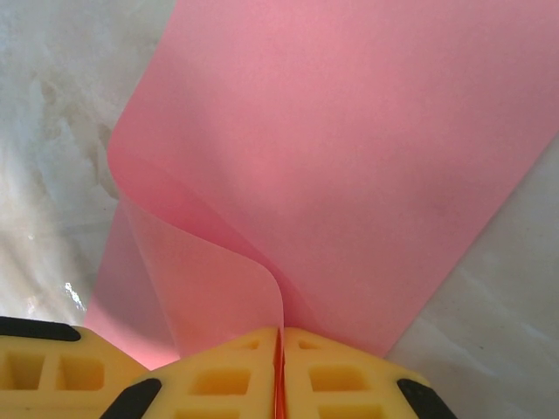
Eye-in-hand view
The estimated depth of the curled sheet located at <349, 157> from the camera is 3 inches.
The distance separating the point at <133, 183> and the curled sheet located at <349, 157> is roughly 3 inches.
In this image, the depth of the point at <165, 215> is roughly 4 inches.
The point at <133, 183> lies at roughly 4 inches from the camera.
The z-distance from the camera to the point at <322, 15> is 3 inches.
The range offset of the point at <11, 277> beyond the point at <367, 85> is 3 inches.
